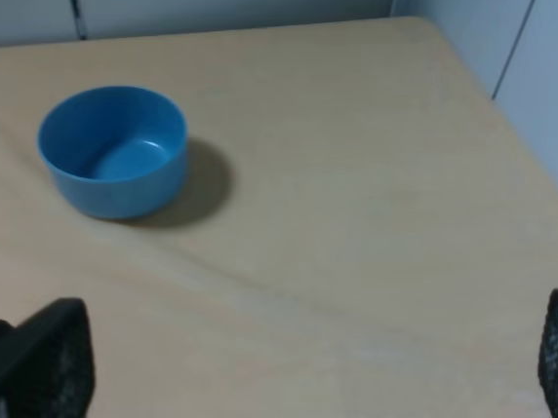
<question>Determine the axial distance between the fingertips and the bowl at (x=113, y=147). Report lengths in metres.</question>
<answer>That'd be 0.408 m.</answer>
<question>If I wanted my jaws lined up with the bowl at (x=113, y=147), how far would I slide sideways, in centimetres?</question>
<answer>Roughly 15.6 cm to the left for the bowl at (x=113, y=147).</answer>
